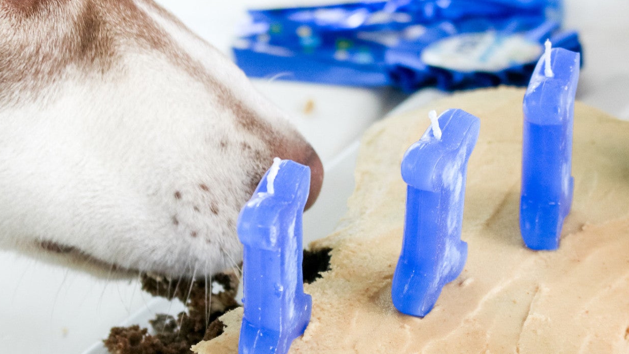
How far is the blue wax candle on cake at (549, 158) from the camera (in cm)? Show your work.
Endpoints: (548, 40), (537, 250)
Physical size ≈ 5.5 cm
Apparent size = sqrt((548 - 537)^2 + (250 - 40)^2) = 210 px
Focal length ≈ 2420 px
Distance = focal length * physical size / apparent size = 2420 * 5.5 / 210 = 63.4 cm
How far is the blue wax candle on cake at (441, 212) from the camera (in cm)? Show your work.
Endpoints: (445, 110), (424, 315)
Physical size ≈ 5.2 cm
Apparent size = sqrt((445 - 424)^2 + (315 - 110)^2) = 206 px
Distance = focal length * physical size / apparent size = 2420 * 5.2 / 206 = 61.1 cm
